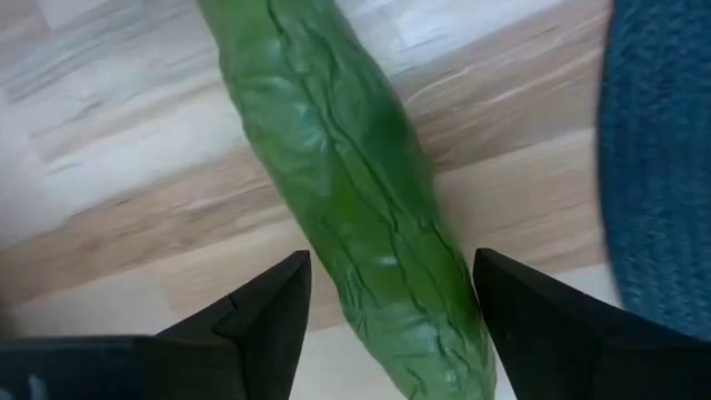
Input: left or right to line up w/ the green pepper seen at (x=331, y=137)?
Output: The side of the gripper that the green pepper seen at (x=331, y=137) is on is the left.
